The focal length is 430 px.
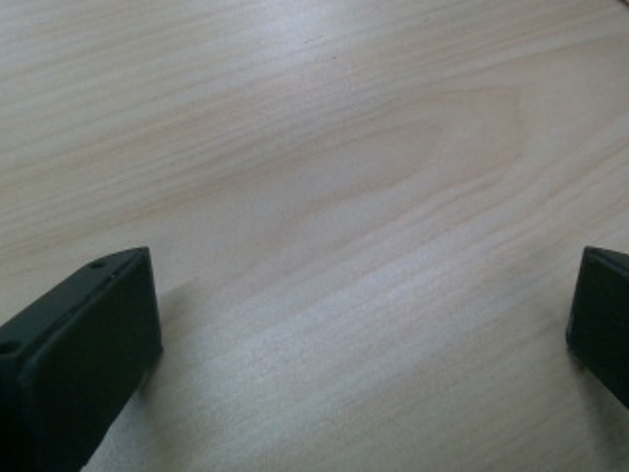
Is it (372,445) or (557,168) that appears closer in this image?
(372,445)

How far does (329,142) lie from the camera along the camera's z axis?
4.75 inches

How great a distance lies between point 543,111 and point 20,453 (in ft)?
0.47

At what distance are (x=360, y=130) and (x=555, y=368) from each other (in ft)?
0.25

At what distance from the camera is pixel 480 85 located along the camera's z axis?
13.1 centimetres

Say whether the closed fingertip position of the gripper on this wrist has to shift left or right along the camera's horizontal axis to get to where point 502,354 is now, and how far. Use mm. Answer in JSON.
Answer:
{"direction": "right", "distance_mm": 31}

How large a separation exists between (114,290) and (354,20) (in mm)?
120

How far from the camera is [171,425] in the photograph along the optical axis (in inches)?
3.46

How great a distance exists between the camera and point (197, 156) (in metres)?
0.12

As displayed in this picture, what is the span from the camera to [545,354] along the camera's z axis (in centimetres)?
9.4

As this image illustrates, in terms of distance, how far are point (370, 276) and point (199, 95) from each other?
7.6 centimetres

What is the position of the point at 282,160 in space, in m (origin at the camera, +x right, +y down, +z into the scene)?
(-0.009, -0.021, 0.118)

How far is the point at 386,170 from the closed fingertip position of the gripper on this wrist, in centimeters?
2.6

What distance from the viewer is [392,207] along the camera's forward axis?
11.0cm

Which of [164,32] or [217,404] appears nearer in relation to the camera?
[217,404]

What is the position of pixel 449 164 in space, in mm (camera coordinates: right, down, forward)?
(37, -20, 117)

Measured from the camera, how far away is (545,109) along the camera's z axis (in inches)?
4.97

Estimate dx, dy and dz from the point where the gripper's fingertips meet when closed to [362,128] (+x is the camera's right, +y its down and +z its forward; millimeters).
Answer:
(3, -37, 10)

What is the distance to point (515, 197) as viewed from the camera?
0.11 m

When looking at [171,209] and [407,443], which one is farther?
[171,209]

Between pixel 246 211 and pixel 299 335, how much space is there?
3.5 cm

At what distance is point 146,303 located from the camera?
0.256 ft

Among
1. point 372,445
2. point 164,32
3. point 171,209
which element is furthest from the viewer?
point 164,32

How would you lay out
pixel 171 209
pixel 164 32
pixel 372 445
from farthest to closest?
pixel 164 32 > pixel 171 209 > pixel 372 445

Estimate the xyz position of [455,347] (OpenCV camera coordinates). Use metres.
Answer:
(0.031, 0.025, 0.095)

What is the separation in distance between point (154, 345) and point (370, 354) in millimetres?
46

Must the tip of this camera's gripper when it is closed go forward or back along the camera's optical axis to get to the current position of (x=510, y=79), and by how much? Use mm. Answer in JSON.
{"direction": "forward", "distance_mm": 19}
